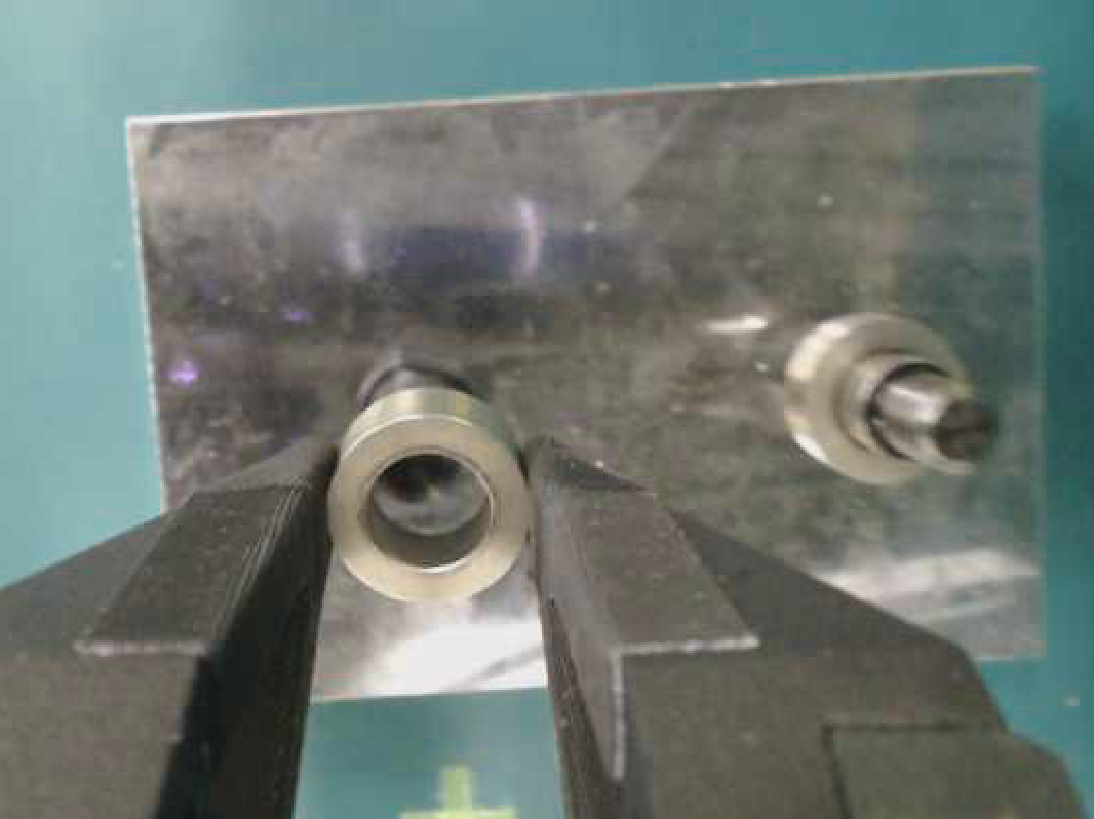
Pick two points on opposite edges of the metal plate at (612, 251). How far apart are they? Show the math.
Real size ≈ 14.9 cm
Edge pixels: (154, 374), (1036, 362)
Size in the image = √((1036 - 154)² + (374 - 362)²) = 882 px
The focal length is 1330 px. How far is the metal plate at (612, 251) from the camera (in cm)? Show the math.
Distance from the camera = focal length × real size / size in the image = 1330 × 14.9 / 882 = 22.5 cm
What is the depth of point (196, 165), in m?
0.22
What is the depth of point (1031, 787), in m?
0.08
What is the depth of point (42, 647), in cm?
8.9
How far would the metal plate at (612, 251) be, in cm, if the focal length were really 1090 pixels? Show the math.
Distance from the camera = focal length × real size / size in the image = 1090 × 14.9 / 882 = 18.4 cm
